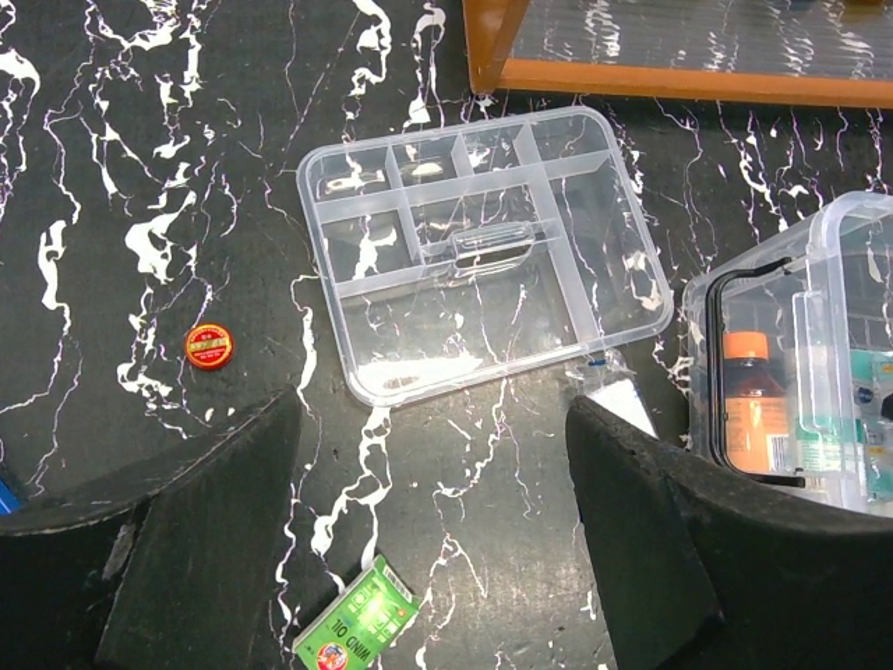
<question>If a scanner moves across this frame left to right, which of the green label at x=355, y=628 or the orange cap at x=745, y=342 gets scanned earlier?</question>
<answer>the green label</answer>
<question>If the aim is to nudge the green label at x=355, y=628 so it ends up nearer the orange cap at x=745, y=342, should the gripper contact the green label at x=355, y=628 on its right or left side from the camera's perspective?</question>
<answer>left</answer>
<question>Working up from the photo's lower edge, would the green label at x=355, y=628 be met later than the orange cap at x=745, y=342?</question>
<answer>no</answer>
